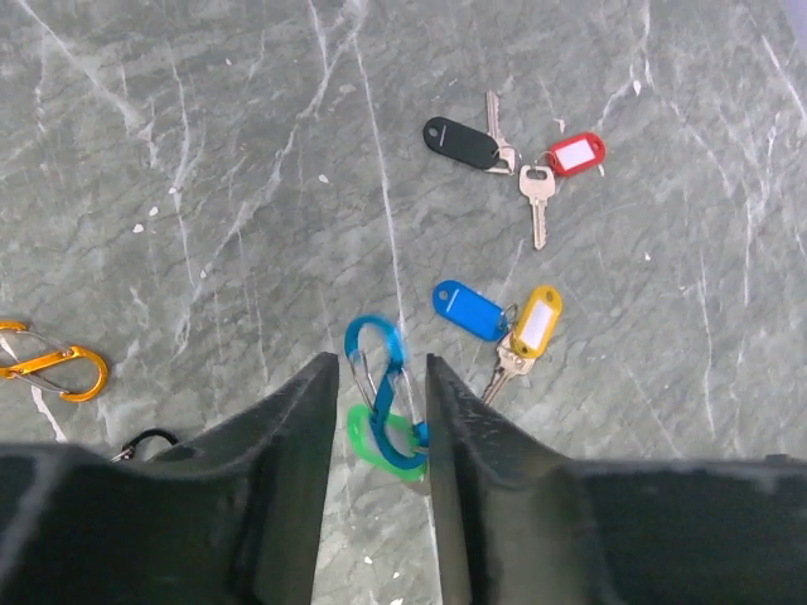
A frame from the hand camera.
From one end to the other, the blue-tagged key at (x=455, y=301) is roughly 5.0 cm.
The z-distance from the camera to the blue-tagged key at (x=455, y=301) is 27.8 cm.
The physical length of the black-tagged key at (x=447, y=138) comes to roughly 4.8 cm.
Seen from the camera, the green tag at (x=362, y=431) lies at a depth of 25.5 cm.
